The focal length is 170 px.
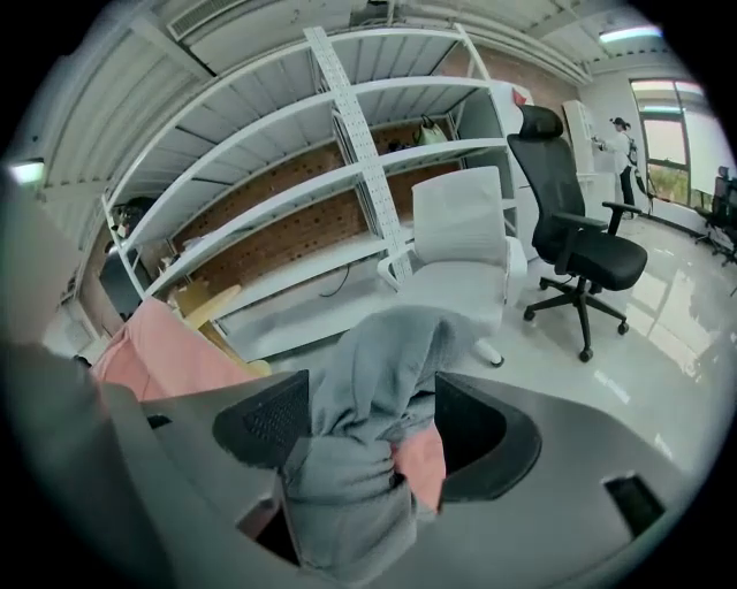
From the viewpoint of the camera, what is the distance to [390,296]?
1285 mm

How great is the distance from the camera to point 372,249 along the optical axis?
0.991m

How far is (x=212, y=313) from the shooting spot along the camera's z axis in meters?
0.532

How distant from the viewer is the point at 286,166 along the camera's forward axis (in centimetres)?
123.4

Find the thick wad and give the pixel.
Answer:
[358, 460]
